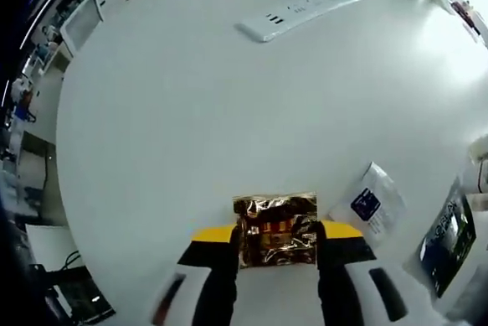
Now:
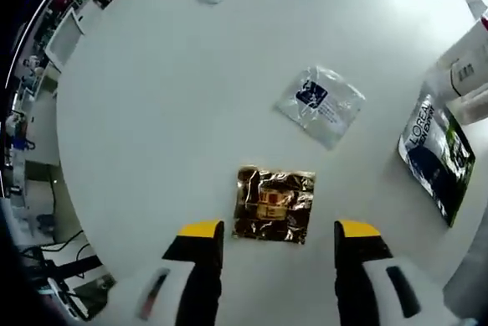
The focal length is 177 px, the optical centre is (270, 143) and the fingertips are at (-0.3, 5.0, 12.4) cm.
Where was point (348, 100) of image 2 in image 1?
[395, 210]
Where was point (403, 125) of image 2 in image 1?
[429, 226]
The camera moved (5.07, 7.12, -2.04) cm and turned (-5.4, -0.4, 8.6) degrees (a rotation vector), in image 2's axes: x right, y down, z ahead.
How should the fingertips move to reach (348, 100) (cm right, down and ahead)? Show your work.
In image 1: (395, 210)
Lens distortion: too large to triangulate
Depth by eye: about 14.8 cm
Right of the camera: about 7.2 cm
Down from the camera: about -4.0 cm
From the fingertips = (right, down, depth) - fingertips = (7.2, -4.0, 14.8) - (-0.3, 5.0, 12.4) = (7.5, -9.0, 2.4) cm
If I closed now, would that point be between the fingertips? no
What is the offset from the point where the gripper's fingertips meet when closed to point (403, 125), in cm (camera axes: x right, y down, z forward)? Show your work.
In image 1: (429, 226)
Lens distortion: too large to triangulate
Depth by eye: about 14.0 cm
Right of the camera: about 13.4 cm
Down from the camera: about -1.8 cm
From the fingertips = (right, down, depth) - fingertips = (13.4, -1.8, 14.0) - (-0.3, 5.0, 12.4) = (13.7, -6.8, 1.6) cm
If I closed now, would that point be between the fingertips? no
